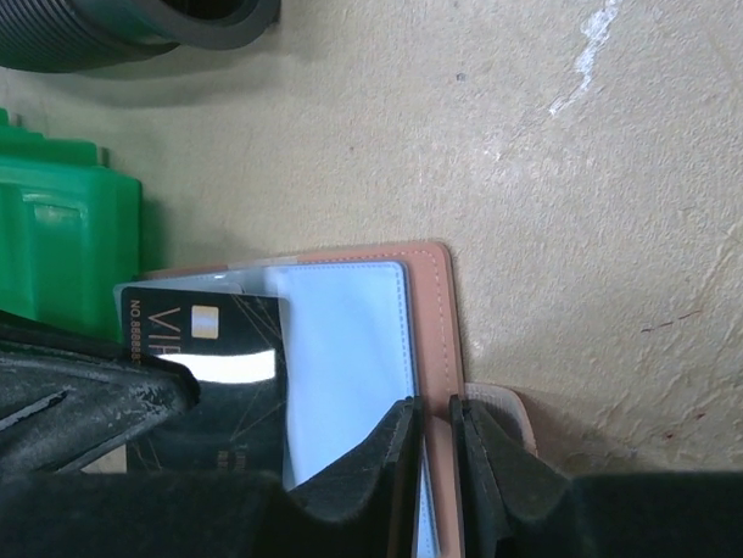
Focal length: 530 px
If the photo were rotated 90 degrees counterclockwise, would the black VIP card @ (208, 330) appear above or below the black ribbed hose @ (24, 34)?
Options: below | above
above
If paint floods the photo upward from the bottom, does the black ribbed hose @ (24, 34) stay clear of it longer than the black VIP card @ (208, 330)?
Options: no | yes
yes
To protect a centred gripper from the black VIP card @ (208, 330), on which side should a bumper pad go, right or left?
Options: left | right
left
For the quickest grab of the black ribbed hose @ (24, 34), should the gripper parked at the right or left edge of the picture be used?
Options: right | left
left
